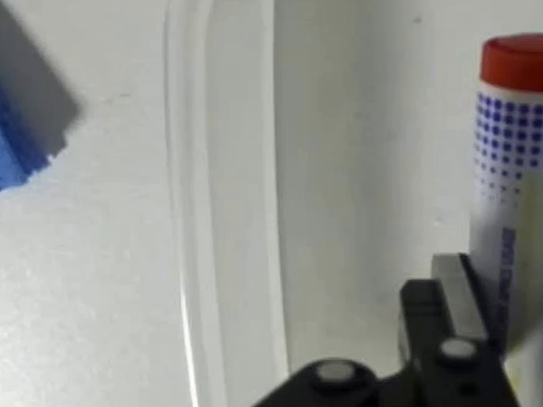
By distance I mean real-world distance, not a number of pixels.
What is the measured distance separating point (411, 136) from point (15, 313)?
0.120 meters

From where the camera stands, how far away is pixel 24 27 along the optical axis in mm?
223

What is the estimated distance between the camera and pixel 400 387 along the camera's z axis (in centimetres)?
12.8

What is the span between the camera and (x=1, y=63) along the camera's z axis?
0.227 meters

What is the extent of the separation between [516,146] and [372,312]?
0.111 metres

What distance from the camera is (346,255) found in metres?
0.241

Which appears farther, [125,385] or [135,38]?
[125,385]

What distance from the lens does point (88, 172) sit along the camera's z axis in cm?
23.8

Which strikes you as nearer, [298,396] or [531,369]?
[298,396]

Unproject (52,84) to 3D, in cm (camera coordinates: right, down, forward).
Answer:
(-5.3, -2.9, 22.8)

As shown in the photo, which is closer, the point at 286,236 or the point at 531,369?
the point at 531,369

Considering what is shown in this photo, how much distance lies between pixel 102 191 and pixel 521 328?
4.78 inches

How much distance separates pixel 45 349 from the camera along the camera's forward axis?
263 millimetres

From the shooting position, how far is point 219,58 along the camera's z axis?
0.726 ft

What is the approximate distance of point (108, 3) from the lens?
218 mm

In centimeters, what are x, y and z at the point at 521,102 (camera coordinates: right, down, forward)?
(4.0, -1.6, 14.1)

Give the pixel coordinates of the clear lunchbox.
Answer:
(192, 173)

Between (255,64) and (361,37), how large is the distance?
2.7 cm
